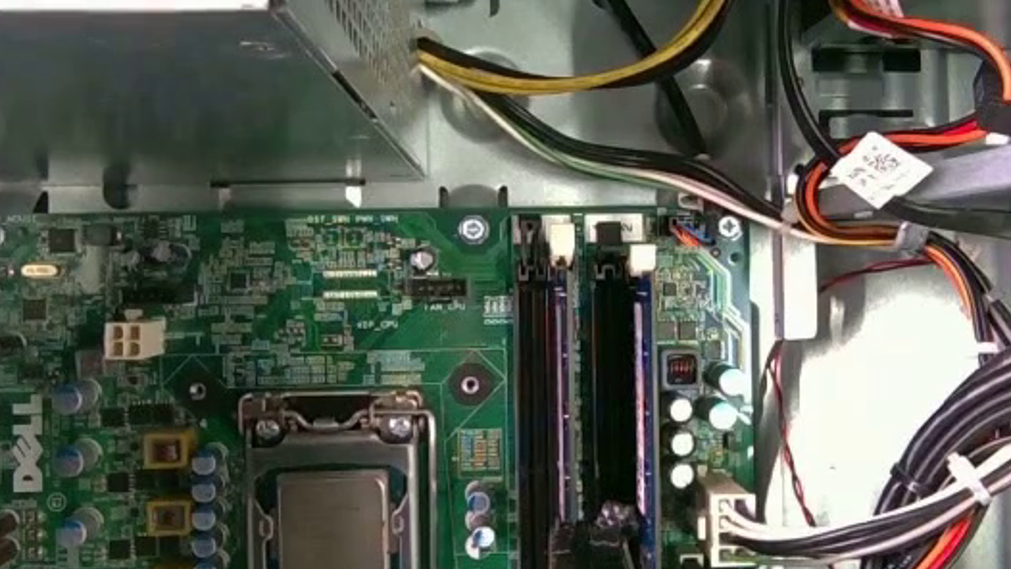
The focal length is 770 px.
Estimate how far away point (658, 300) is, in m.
0.218
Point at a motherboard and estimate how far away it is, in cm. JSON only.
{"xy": [229, 437], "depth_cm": 21.0}
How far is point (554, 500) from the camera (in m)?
0.206
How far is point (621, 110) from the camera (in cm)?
22.8
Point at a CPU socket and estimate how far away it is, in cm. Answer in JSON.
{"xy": [333, 496], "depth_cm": 20.6}
